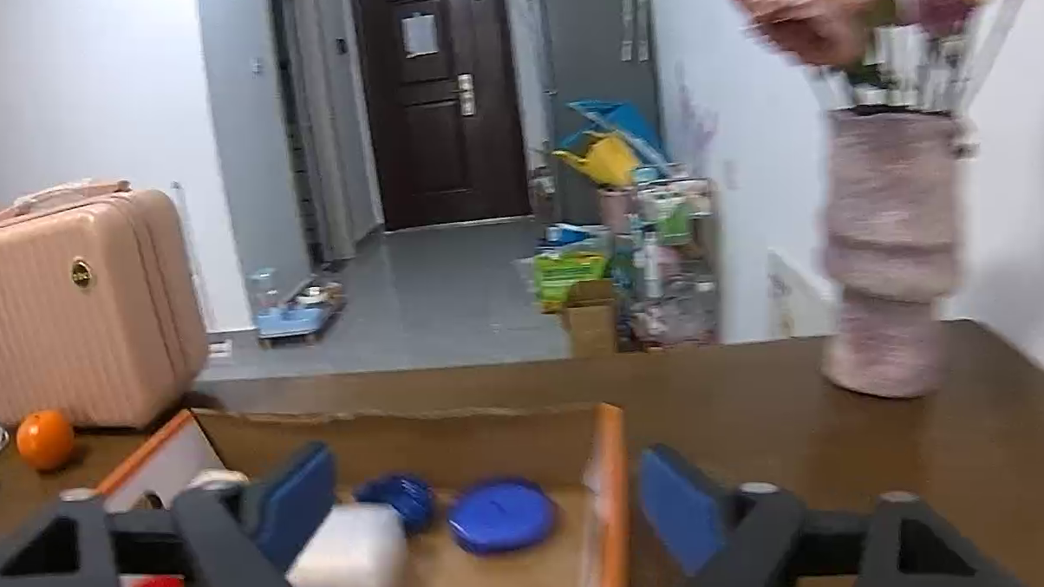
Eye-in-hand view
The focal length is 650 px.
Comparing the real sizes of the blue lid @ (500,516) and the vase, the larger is the vase.
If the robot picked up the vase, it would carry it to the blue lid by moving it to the left in the frame.
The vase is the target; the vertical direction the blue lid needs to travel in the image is up.
